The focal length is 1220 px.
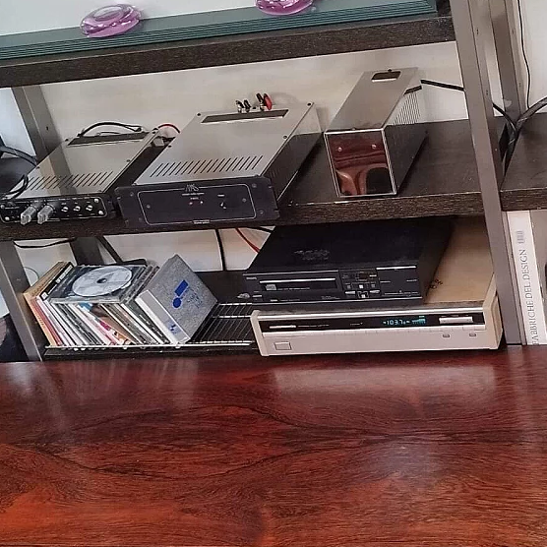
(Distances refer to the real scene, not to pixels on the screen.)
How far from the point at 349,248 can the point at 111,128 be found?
54cm

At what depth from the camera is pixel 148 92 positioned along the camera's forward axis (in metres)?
2.11

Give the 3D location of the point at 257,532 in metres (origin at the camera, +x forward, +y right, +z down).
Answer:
(1.59, -0.02, 0.34)

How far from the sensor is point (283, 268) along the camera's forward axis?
1.85 m

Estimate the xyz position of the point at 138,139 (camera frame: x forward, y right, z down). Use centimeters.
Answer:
(209, -22, -22)

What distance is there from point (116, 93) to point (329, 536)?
0.93 meters

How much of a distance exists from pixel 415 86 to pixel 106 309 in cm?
62

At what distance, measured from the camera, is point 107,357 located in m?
2.10

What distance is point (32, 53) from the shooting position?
185cm

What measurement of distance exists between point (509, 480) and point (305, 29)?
67 centimetres

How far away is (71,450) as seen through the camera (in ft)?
6.10

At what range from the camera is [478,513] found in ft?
4.95

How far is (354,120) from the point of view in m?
1.75

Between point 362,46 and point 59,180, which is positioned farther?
point 59,180

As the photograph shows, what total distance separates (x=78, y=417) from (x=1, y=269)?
1.00 feet

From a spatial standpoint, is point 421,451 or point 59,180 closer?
point 421,451

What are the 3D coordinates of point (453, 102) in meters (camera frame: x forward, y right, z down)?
(1.94, 0.29, -0.27)

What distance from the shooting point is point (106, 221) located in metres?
1.92

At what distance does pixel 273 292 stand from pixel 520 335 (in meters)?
0.38

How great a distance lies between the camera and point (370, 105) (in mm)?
1784
